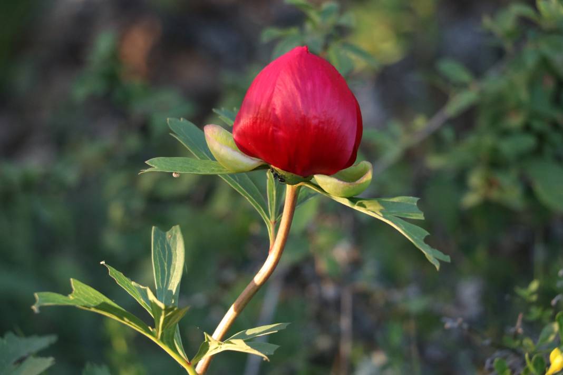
1. What distance is the pointed leaflet located at (114, 313) from the camera at in millimetres? Reply in plain English.
Around 347 millimetres.
2. What distance is the peony bud located at (299, 116) from the camera at in millimetres? Reply in plain English.
The depth is 340 millimetres.
3. What's the depth to the green leaf located at (394, 218) in millimetres? Reply in plain English.
Somewhere near 346 millimetres.
